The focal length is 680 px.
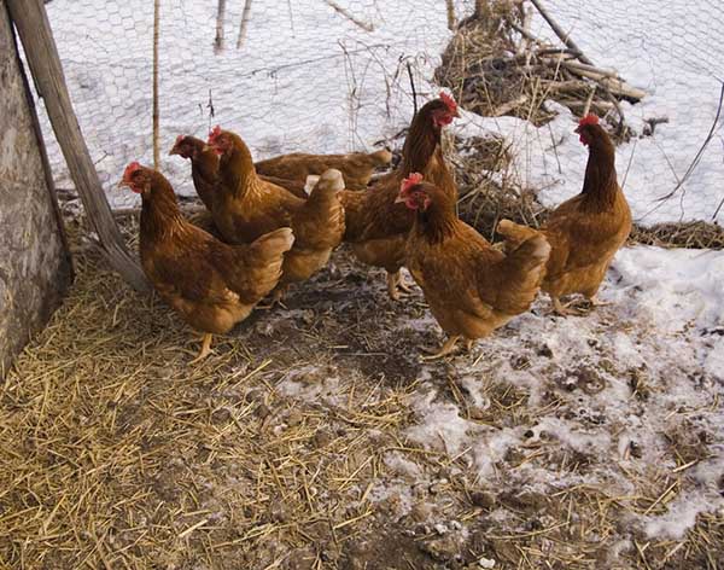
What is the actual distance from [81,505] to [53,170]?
2.57 meters

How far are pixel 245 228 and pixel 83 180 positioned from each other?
0.75m

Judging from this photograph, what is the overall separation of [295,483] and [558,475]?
38.4 inches

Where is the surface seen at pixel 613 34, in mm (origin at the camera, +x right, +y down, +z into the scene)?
(1978, -1968, 5348)

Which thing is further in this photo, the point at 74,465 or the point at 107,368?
the point at 107,368

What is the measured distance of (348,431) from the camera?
2730 mm

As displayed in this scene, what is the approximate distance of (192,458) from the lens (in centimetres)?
262

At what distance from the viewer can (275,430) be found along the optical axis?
2732mm

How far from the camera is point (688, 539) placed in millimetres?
2289

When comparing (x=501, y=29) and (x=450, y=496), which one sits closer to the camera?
(x=450, y=496)

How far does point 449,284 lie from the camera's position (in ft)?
9.20

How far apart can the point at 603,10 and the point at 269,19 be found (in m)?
2.68

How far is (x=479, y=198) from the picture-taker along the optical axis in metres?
3.82

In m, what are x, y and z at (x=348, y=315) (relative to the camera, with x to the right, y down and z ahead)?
(-0.07, 0.15, 3.36)

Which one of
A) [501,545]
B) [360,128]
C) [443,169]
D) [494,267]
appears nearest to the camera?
[501,545]

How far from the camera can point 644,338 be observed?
3.13 metres

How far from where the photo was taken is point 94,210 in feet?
10.3

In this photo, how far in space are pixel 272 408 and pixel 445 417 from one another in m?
0.72

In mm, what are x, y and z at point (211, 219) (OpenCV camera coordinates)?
(-765, -335, 3463)

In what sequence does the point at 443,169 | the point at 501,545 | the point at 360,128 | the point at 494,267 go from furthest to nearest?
the point at 360,128
the point at 443,169
the point at 494,267
the point at 501,545

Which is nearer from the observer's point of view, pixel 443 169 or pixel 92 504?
pixel 92 504

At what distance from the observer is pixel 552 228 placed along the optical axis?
9.82 feet

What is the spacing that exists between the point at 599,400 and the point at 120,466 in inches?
76.0
